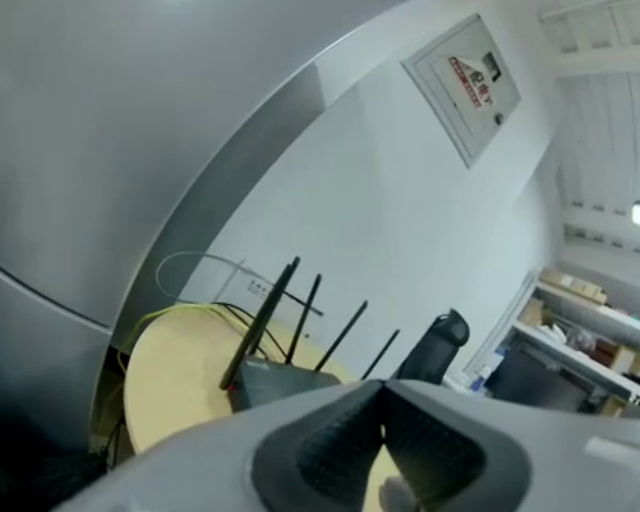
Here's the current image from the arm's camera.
Looking through the camera, the router near column 274, row 379 is about 333 mm away.
Of pixel column 192, row 345 and pixel column 473, row 277, nearest the camera position is pixel column 192, row 345.
From the camera's viewpoint, the closer of pixel column 555, row 230 and pixel column 475, row 155 is pixel column 475, row 155.
